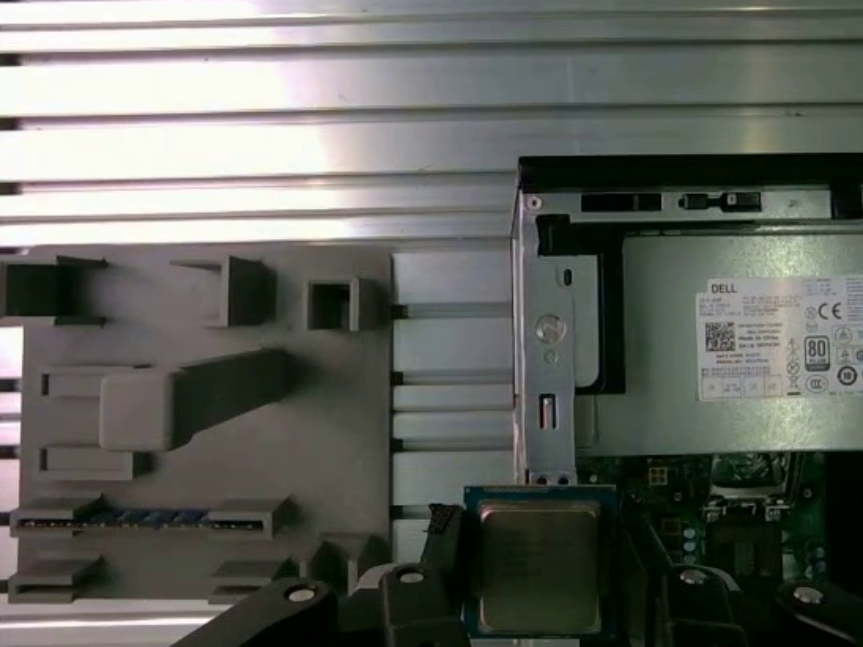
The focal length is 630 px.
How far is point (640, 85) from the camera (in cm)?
37.9
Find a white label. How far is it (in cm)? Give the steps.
Pixel: (838, 334)
Edges: (805, 278), (808, 396)
Span in pixels = sqrt((808 - 805)^2 + (396 - 278)^2) = 118 px
Real span ≈ 4.1 cm
Distance = focal length * real span / span in pixels = 630 * 4.1 / 118 = 21.9 cm
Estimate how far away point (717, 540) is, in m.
0.353
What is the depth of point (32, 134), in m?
0.381
